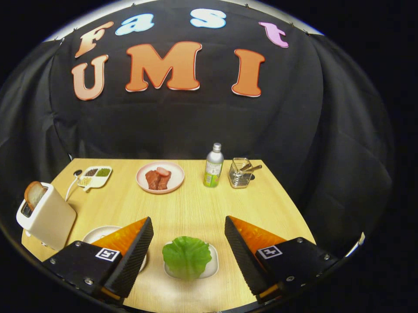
Which of the table located at <193, 208> and the spot at pixel <151, 85> is at the front, depth-wise? Answer in JSON. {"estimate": "table located at <193, 208>"}
Please verify whether the lens is less than 60cm from the white plate located at <100, 234>. Answer in JSON. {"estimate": true}
How far apart, point to point, are the small white tray located at <213, 265> and the bottle located at <213, 166>? I need it in cm. Answer in JSON. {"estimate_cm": 38.4}
How much depth separates the small white tray located at <213, 265> from the small divided dish located at <95, 176>? I need it in cm. Answer in JSON. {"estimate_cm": 24.3}
Estimate how far from the lens the spot at pixel <144, 115> is. I need it in cm. Answer in JSON. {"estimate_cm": 69.7}
If you measured from the camera, would the pink plate located at <177, 176> or the bottle located at <213, 166> be closer? Answer in JSON. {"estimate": "bottle"}
The spot at pixel <212, 232> or the spot at pixel <250, 157>: which one is farther away from the camera? Answer in JSON. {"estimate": "spot at pixel <250, 157>"}
